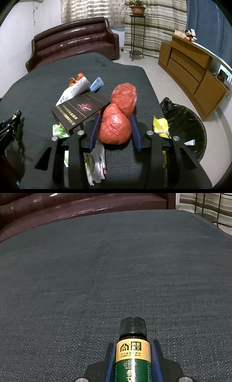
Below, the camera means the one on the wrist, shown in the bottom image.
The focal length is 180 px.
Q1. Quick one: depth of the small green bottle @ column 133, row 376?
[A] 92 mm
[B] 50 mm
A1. [A] 92 mm

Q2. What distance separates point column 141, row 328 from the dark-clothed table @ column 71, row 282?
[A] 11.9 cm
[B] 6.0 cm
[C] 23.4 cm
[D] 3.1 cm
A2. [A] 11.9 cm

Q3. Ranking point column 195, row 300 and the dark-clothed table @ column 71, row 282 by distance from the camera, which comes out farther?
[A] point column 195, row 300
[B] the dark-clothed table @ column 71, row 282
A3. [B] the dark-clothed table @ column 71, row 282

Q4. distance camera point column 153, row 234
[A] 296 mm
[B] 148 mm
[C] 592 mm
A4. [A] 296 mm

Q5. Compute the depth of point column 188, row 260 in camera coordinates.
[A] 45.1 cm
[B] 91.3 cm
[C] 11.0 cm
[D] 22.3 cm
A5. [D] 22.3 cm

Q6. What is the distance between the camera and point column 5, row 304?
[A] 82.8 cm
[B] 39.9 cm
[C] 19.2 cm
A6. [C] 19.2 cm

